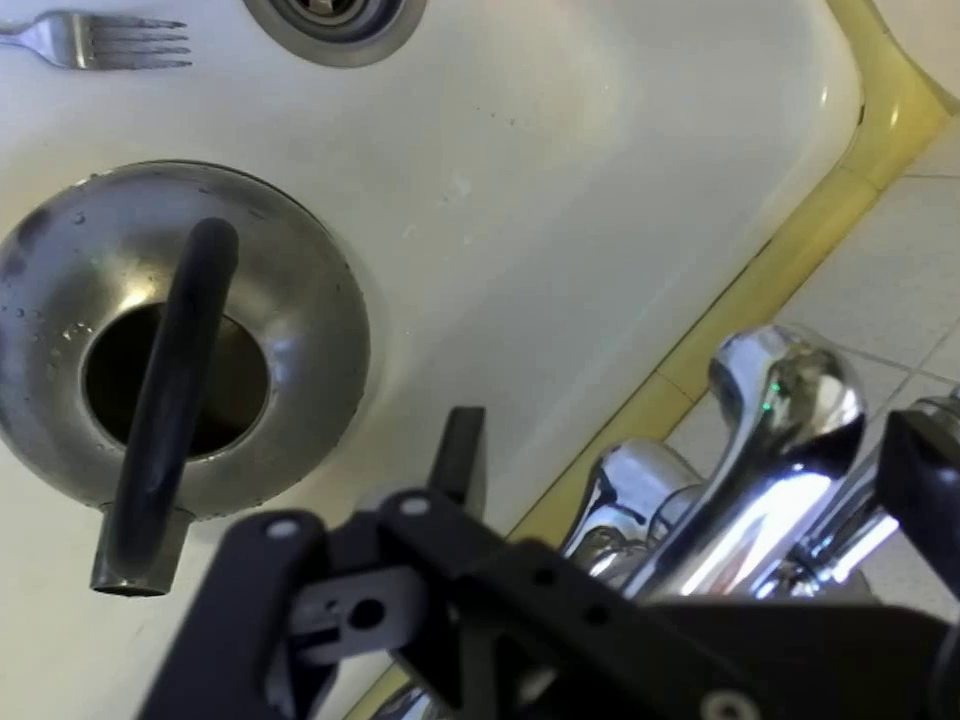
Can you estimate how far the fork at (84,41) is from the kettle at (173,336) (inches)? 9.3
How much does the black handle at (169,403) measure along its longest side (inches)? 5.2
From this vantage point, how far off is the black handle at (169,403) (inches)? 9.2
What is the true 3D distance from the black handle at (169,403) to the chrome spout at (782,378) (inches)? 7.4
